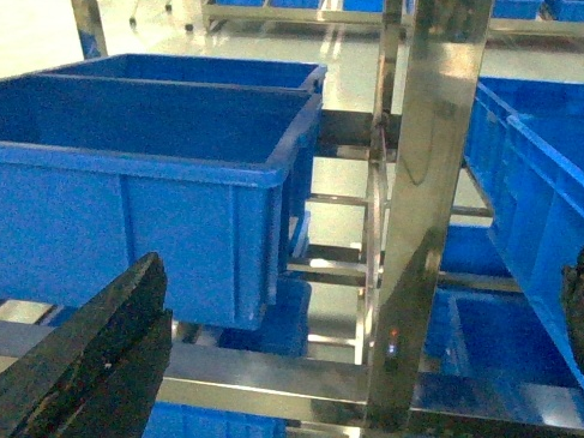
| the blue tray at (67, 177) left or right of hand | Left. |
